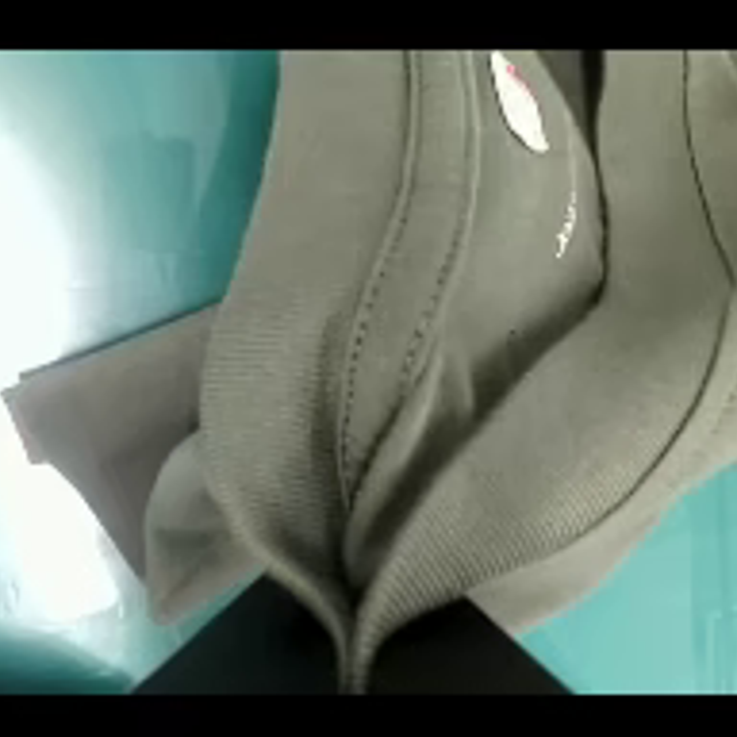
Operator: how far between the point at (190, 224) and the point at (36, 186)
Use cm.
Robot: 3.6 cm
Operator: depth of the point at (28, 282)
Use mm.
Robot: 220 mm
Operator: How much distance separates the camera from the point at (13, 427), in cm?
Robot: 22.6 cm
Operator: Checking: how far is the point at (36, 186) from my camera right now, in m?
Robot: 0.216 m
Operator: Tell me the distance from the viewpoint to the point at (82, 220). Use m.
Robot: 0.220 m
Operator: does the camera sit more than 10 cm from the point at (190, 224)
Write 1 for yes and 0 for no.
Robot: 1
